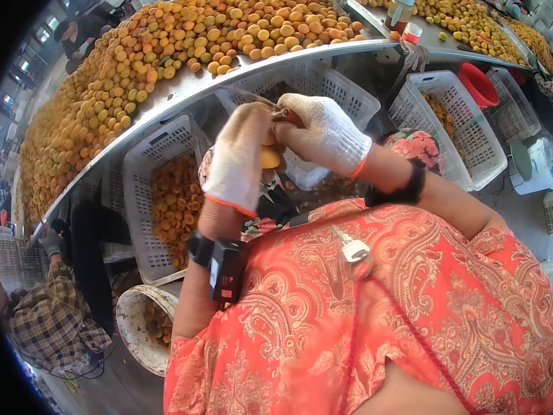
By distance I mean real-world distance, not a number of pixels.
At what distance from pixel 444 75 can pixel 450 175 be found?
470 millimetres

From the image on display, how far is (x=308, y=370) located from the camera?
121mm

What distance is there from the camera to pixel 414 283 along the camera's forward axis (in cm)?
13.7

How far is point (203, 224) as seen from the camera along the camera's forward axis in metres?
0.228

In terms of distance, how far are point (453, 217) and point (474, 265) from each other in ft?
0.252

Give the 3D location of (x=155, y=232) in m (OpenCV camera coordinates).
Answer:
(-0.503, 0.105, 0.769)

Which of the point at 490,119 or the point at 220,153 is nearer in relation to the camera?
the point at 220,153

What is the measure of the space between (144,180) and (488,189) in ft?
5.666

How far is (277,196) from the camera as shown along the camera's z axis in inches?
16.34

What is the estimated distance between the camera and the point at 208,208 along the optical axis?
225 millimetres

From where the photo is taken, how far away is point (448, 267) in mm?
131

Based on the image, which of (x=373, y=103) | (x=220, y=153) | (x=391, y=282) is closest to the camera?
(x=391, y=282)

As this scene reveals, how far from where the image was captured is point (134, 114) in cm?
56.5

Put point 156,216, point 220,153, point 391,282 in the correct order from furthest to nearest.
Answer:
point 156,216, point 220,153, point 391,282

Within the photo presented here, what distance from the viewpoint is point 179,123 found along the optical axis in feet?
2.326

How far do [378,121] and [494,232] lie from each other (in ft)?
2.607

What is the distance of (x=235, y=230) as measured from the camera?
24.4 centimetres

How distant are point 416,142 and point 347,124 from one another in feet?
0.952

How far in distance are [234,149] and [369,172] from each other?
0.479 feet

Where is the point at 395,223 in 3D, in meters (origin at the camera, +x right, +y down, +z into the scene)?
(0.118, 0.016, 0.187)

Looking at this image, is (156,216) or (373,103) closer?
(373,103)

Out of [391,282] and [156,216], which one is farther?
[156,216]

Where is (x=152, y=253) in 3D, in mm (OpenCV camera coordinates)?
(-480, 172, 696)
